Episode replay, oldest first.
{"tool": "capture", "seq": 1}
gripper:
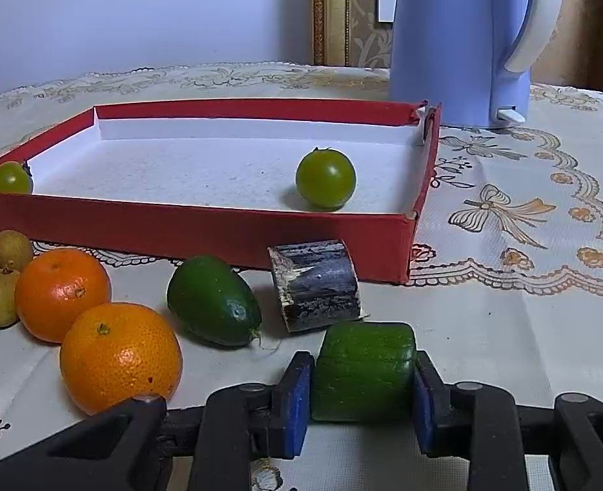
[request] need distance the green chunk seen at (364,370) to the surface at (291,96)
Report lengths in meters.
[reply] 0.458 m
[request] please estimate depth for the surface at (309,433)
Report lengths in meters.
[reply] 0.137 m
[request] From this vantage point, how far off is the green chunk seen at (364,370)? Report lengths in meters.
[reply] 0.126 m
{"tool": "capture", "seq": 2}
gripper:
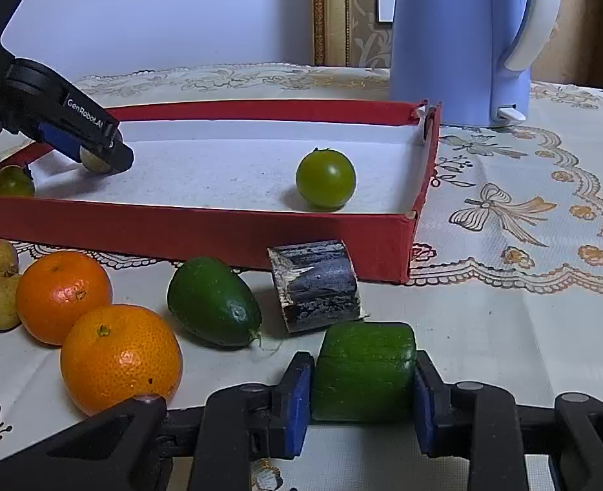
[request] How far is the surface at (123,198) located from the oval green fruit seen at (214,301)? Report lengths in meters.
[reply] 0.176 m
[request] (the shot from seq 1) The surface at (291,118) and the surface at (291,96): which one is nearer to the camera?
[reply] the surface at (291,118)
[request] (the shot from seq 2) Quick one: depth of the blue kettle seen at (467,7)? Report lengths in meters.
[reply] 0.377 m
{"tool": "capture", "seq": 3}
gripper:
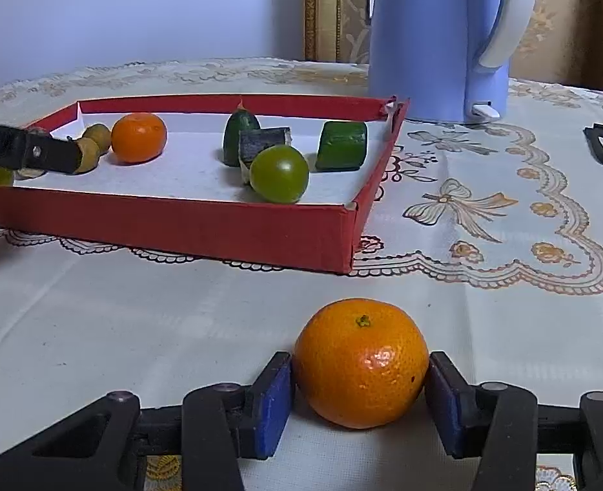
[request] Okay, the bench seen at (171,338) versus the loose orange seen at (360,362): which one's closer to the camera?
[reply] the loose orange
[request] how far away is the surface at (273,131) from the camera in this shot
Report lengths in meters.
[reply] 0.305 m
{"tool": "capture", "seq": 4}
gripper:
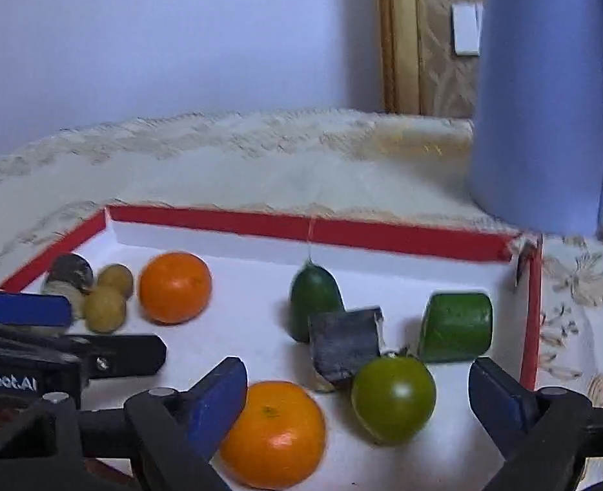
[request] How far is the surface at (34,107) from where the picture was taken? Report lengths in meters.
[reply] 1.102 m
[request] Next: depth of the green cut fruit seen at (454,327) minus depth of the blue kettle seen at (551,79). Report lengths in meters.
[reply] -0.065 m
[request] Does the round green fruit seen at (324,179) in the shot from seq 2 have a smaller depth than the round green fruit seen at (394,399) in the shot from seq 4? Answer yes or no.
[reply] no
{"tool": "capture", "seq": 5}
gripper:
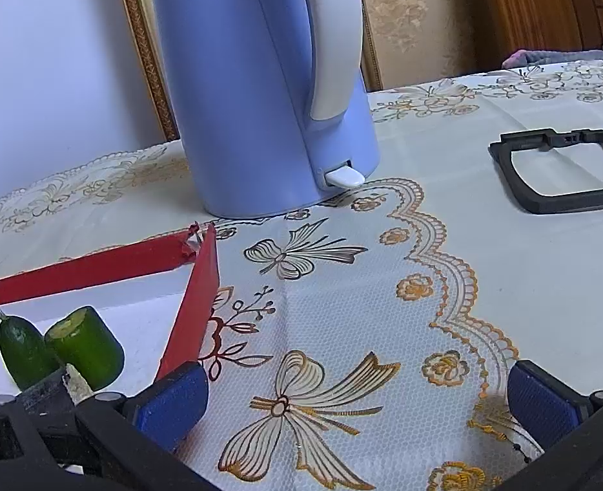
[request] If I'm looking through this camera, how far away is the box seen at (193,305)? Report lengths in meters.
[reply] 0.206 m
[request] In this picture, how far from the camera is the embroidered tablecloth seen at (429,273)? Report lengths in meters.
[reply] 0.231 m
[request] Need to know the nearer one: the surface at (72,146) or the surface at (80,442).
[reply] the surface at (80,442)
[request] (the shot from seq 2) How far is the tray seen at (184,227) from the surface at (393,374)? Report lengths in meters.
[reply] 0.141 m
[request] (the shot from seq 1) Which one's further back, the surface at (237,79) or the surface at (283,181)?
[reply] the surface at (237,79)
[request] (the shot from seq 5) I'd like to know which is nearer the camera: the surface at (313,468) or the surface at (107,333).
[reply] the surface at (313,468)
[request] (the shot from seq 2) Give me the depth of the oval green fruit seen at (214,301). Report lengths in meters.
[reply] 0.182 m
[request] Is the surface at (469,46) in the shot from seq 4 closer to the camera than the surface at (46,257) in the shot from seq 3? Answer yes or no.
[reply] no
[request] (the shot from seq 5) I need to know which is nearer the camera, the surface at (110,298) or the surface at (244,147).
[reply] the surface at (110,298)
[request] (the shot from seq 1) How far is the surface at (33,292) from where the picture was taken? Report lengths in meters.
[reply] 0.183 m
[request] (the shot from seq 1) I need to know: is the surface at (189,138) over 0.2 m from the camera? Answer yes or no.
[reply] yes
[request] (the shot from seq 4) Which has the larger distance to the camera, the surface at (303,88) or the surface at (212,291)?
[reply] the surface at (303,88)
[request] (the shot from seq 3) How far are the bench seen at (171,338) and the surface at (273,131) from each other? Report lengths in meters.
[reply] 0.161 m
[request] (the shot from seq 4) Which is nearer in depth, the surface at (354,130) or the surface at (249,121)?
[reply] the surface at (354,130)
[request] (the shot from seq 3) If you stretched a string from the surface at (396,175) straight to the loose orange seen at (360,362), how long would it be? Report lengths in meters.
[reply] 0.218 m
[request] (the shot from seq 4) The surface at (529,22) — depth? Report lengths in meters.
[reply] 0.270 m
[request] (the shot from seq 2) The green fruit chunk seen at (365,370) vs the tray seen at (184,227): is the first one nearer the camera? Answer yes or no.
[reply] yes
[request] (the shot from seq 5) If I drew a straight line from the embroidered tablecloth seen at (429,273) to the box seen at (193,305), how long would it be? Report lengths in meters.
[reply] 0.113 m
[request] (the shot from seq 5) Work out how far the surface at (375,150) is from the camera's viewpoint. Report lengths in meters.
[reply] 0.359 m
